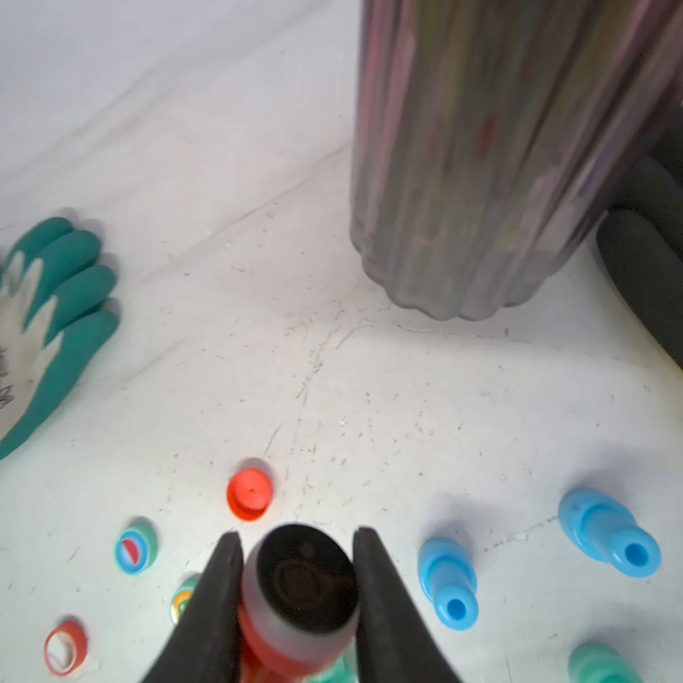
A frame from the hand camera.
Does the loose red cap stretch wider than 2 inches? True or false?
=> False
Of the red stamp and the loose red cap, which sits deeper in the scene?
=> loose red cap
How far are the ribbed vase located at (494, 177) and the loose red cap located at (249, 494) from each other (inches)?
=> 7.7
